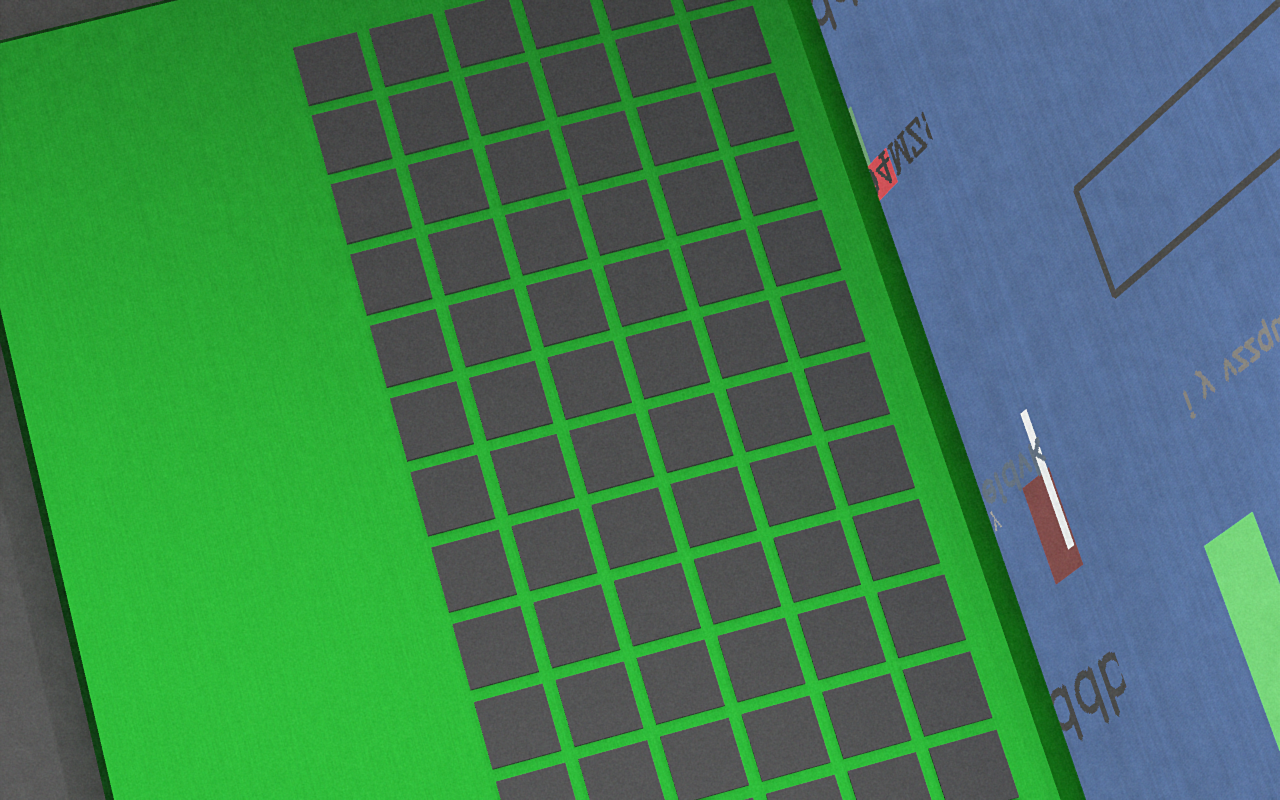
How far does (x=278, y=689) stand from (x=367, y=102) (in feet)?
0.484

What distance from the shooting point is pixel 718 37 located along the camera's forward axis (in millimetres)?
776

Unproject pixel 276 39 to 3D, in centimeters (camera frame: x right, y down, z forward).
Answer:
(-8.9, -8.8, 77.6)

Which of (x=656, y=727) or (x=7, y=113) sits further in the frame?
(x=7, y=113)

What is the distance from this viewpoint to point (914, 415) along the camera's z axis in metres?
0.742

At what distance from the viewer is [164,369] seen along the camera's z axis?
2.440ft

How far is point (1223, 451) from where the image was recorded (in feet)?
2.138

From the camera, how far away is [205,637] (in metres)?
0.720

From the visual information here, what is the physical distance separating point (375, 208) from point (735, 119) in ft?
0.293

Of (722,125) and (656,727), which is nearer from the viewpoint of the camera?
(656,727)

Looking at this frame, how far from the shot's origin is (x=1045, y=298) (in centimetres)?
69.9

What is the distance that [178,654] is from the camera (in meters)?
0.719

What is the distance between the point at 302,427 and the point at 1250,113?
9.20 inches

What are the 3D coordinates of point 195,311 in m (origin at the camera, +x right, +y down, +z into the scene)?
(-0.105, -0.021, 0.749)

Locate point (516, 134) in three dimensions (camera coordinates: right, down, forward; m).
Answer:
(-0.030, -0.064, 0.767)

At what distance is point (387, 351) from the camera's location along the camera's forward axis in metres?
0.745

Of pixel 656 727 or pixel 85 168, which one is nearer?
pixel 656 727

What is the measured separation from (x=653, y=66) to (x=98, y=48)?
135 millimetres

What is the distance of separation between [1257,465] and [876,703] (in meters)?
0.116

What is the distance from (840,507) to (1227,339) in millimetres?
118

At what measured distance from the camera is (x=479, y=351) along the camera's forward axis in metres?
0.745
